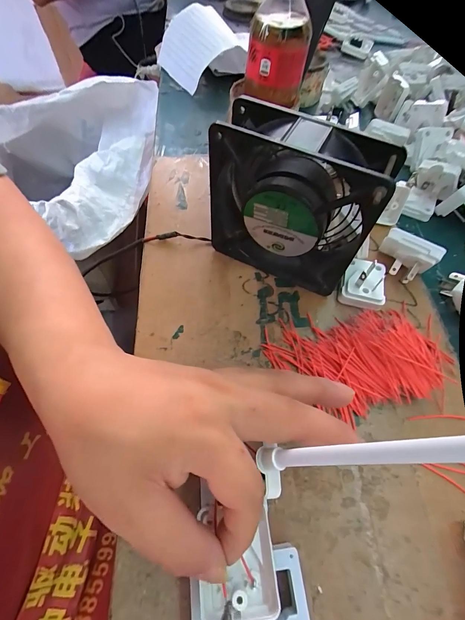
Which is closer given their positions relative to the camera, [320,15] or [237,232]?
[237,232]

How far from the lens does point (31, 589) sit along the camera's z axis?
0.685 ft

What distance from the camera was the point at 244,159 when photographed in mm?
204

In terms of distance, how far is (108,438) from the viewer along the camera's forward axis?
0.129 m

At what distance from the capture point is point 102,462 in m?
0.130

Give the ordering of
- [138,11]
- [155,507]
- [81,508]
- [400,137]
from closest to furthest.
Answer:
[155,507] → [81,508] → [400,137] → [138,11]

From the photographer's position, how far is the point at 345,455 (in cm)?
12.4

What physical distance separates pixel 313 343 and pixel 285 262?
80mm

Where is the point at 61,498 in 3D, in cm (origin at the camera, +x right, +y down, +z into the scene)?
(-13.9, 15.2, 23.9)

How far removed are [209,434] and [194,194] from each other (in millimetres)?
269

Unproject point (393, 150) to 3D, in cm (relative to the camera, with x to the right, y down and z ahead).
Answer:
(9.9, -9.9, 18.3)

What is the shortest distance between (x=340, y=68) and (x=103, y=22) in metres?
0.746

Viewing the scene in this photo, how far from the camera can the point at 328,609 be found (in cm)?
16.7

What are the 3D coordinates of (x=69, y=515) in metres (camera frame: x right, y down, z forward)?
(-0.132, 0.166, 0.239)

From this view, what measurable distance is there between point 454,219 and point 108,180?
45.4 cm

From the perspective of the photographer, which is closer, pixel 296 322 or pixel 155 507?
pixel 155 507

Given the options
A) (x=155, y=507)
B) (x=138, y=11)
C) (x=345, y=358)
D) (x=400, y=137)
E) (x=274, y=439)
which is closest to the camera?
(x=155, y=507)

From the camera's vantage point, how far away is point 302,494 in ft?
0.636

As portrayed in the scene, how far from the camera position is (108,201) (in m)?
0.436

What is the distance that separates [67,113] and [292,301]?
22.28 inches

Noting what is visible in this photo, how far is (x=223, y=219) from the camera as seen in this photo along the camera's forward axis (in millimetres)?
260

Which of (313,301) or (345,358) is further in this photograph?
(313,301)

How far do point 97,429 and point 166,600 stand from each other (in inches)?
4.66
